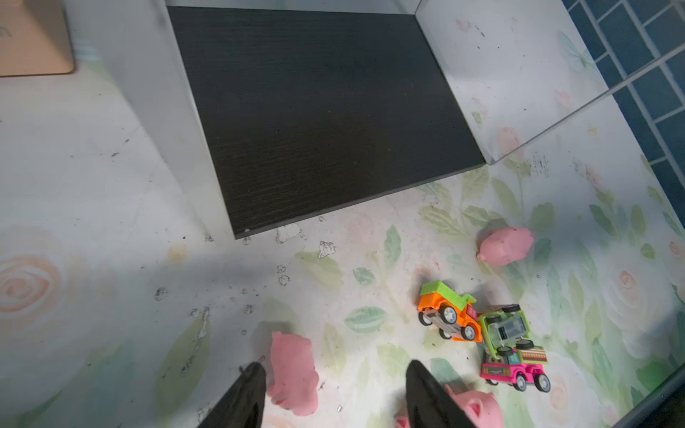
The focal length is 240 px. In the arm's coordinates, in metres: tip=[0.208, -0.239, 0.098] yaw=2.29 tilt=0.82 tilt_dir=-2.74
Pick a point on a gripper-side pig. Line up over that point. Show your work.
Gripper-side pig: pixel (292, 370)
Going straight down, the gripper lands at: (302, 344)
Error right in the image: about -0.006 m
Error up in the image: about -0.013 m
Image right, in the arm's axes = (cos(yaw), sin(yaw)) = (cos(2.29), sin(2.29)) = (-0.659, 0.752)
Image up, in the arm's axes = (-sin(yaw), cos(yaw)) = (-0.752, -0.659)
Move = error right * image right + error up * image up = -0.006 * (-0.659, 0.752) + (-0.013) * (-0.752, -0.659) = (0.014, 0.004) m
Target = tip + move = (0.208, -0.239) + (0.014, 0.004) = (0.222, -0.235) m
Length of the move = sqrt(0.014^2 + 0.004^2) = 0.015 m
Lined up before the move (within 0.02 m)? 0.015 < 0.02, so yes
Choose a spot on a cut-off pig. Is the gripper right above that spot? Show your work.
Cut-off pig: pixel (477, 407)
Going straight down, the gripper lands at: (302, 344)
Error right in the image: about 0.128 m
Error up in the image: about -0.043 m
Image right, in the arm's axes = (cos(yaw), sin(yaw)) = (cos(2.29), sin(2.29)) = (-0.659, 0.752)
Image up, in the arm's axes = (-sin(yaw), cos(yaw)) = (-0.752, -0.659)
Move = error right * image right + error up * image up = 0.128 * (-0.659, 0.752) + (-0.043) * (-0.752, -0.659) = (-0.052, 0.125) m
Target = tip + move = (0.208, -0.239) + (-0.052, 0.125) = (0.156, -0.114) m
Length of the move = sqrt((-0.052)^2 + 0.125^2) = 0.135 m
Lined up (within 0.02 m)? 0.135 >= 0.02, so no
